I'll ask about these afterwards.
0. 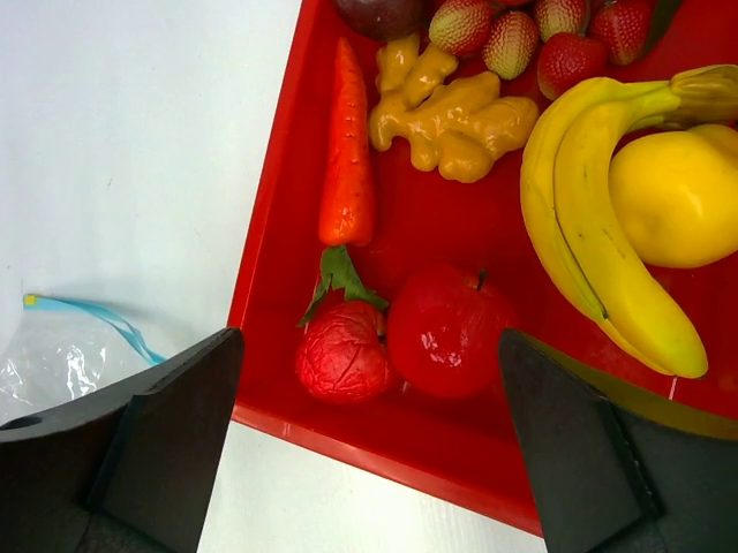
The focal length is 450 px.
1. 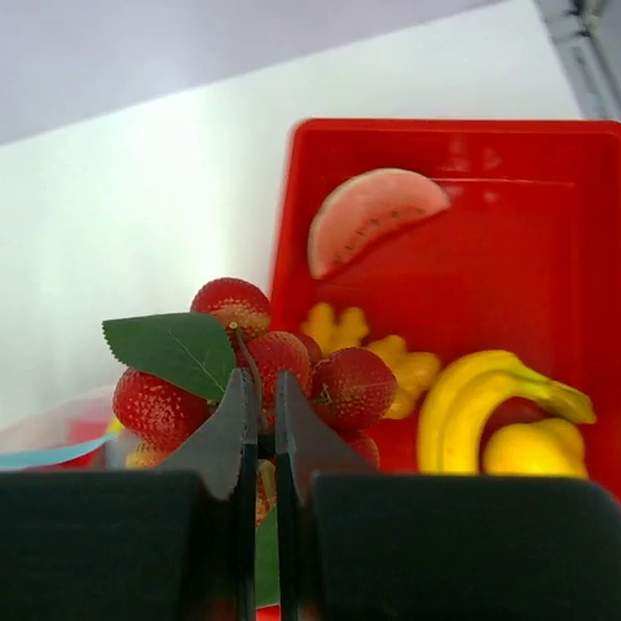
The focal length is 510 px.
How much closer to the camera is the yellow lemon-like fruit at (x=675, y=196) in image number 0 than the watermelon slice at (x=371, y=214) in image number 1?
26.9cm
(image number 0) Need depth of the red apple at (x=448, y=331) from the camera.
Approx. 25.7cm
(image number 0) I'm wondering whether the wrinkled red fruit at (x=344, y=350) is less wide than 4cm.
No
